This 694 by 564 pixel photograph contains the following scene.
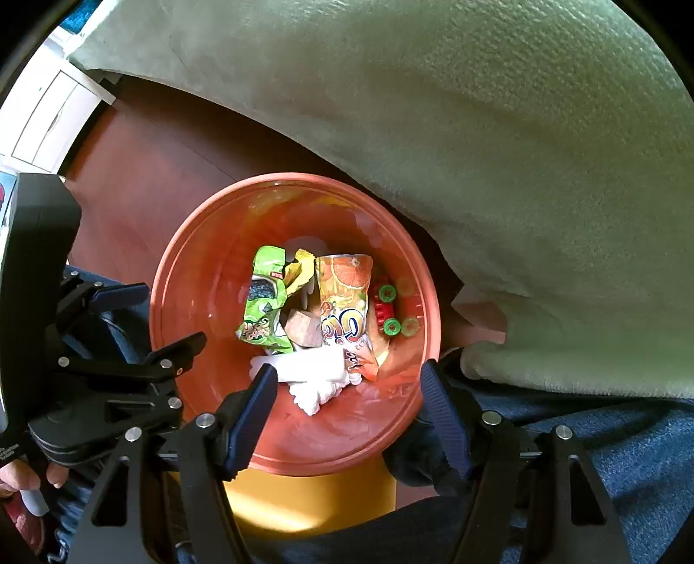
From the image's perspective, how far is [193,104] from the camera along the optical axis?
0.498m

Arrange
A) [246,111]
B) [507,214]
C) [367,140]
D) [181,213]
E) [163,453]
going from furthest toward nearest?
1. [181,213]
2. [246,111]
3. [367,140]
4. [507,214]
5. [163,453]

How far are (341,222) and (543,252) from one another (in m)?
0.169

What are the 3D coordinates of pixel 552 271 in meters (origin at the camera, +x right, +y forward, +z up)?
(0.101, 0.104, 0.015)

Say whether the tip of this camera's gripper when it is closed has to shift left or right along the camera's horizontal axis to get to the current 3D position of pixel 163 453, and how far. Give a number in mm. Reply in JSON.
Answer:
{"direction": "left", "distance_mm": 60}

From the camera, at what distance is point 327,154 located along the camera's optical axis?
190 millimetres

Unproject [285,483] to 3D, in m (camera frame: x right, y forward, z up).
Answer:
(-0.065, 0.219, -0.185)

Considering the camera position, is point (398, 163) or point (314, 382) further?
point (314, 382)

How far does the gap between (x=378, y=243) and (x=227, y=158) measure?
0.456 m

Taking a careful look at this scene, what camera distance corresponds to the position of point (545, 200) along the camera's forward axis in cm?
7.4

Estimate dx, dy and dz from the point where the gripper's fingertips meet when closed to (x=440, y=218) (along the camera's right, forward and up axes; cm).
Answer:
(5.6, 2.6, 8.8)

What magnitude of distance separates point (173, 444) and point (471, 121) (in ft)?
0.486

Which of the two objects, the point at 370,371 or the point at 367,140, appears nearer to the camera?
the point at 367,140

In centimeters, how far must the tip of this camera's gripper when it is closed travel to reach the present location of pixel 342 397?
16.1

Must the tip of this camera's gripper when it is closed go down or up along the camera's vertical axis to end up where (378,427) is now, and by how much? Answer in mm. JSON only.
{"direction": "down", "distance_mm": 56}

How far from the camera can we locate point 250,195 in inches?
7.47

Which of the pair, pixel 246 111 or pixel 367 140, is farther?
pixel 246 111

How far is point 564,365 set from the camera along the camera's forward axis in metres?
0.124

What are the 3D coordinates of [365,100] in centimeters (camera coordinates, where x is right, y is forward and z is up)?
(0.8, 9.8, 9.3)

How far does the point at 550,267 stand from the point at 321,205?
0.564ft

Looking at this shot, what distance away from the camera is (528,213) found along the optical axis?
8.8cm

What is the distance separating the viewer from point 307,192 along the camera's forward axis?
0.619ft

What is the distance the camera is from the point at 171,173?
19.43 inches

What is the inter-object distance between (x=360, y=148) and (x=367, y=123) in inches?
1.23

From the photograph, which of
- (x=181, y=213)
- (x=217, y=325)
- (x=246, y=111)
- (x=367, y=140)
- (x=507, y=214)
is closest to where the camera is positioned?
(x=507, y=214)

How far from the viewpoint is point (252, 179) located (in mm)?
176

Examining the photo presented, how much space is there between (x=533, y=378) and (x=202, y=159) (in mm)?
683
